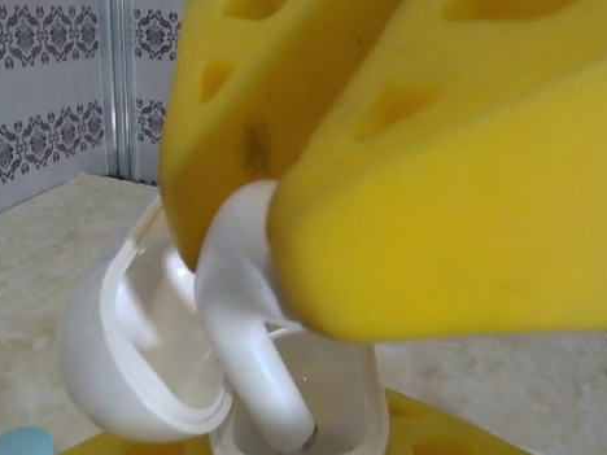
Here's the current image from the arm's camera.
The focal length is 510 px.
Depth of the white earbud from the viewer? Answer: 5.5 centimeters
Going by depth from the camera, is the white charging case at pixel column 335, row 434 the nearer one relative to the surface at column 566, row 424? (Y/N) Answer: Y
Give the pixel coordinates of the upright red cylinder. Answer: I don't see any upright red cylinder in this image.
